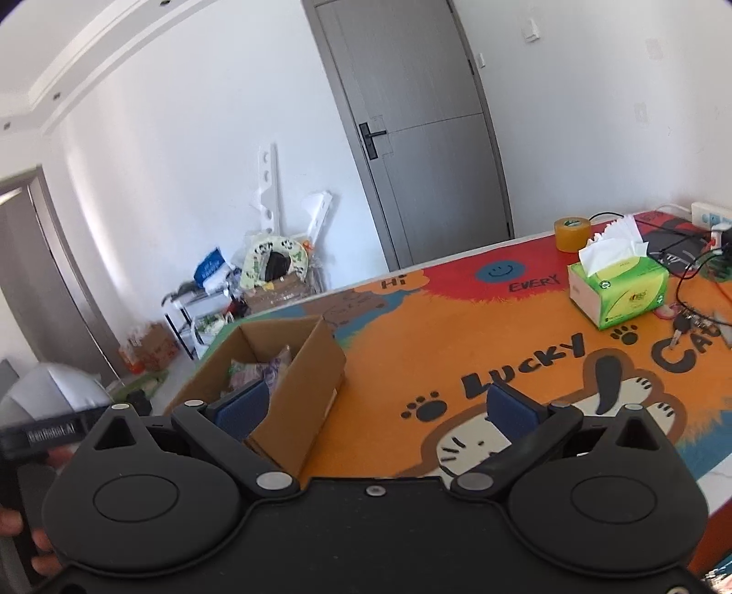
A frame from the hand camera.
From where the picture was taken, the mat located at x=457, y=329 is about 0.50 m away.
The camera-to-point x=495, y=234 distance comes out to 2.12 m.
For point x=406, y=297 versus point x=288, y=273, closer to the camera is point x=406, y=297.
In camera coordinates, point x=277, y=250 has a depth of 1.81 m.
